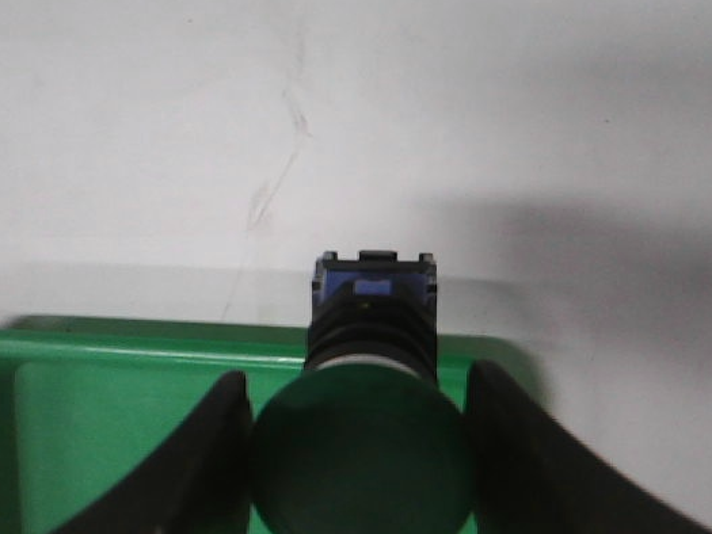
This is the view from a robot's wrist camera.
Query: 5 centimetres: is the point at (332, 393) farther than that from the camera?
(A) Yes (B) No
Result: (A)
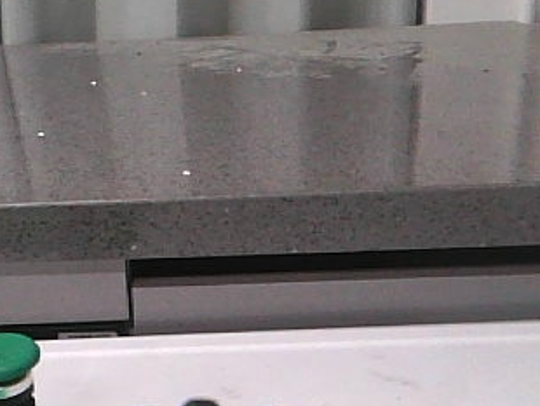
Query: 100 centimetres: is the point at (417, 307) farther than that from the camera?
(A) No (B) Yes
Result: (A)
